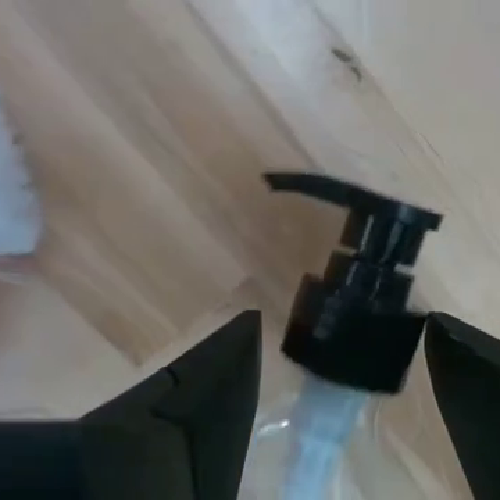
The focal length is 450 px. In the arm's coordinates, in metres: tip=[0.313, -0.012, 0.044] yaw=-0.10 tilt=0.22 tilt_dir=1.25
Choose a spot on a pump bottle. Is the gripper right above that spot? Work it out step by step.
Pump bottle: pixel (352, 313)
Spot straight below the gripper: (347, 330)
Offset right in the picture ≈ 0.000 m
Offset up in the picture ≈ 0.005 m
Picture right, in the arm's axes = (cos(yaw), sin(yaw)) = (cos(-0.10), sin(-0.10)) = (0.995, -0.100)
Picture up, in the arm's axes = (-sin(yaw), cos(yaw)) = (0.100, 0.995)
Move = offset right × picture right + offset up × picture up = 0.000 × (0.995, -0.100) + 0.005 × (0.100, 0.995) = (0.001, 0.005) m
New position = tip + move = (0.313, -0.012) + (0.001, 0.005) = (0.314, -0.007) m
Distance to move = √(0.001² + 0.005²) = 0.005 m
Lined up (within 0.02 m)? 0.005 < 0.02, so yes
